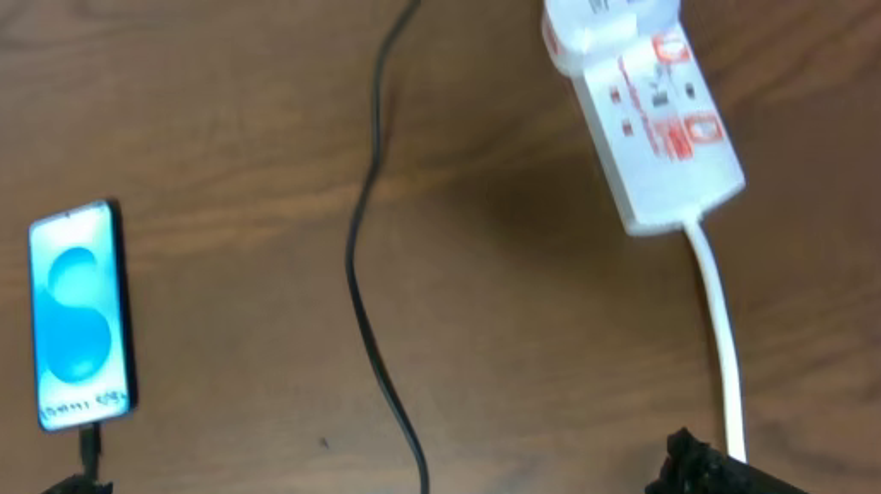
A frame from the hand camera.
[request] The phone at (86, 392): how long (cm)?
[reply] 15.9cm
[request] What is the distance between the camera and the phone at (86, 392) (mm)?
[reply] 383mm
